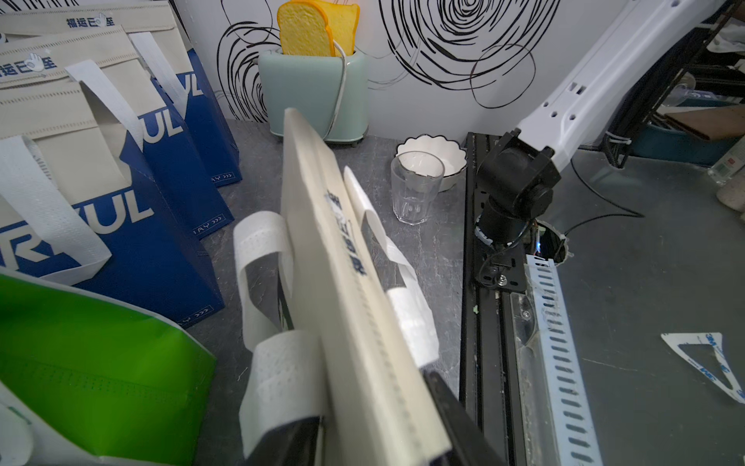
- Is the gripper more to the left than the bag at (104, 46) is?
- Nope.
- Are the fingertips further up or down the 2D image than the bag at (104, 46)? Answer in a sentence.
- In the 2D image, the fingertips appear further down.
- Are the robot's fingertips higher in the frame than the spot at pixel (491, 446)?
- Yep.
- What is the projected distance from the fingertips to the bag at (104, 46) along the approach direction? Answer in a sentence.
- Along the tool axis, the bag at (104, 46) sits beyond the tool tip by 0.283 m.
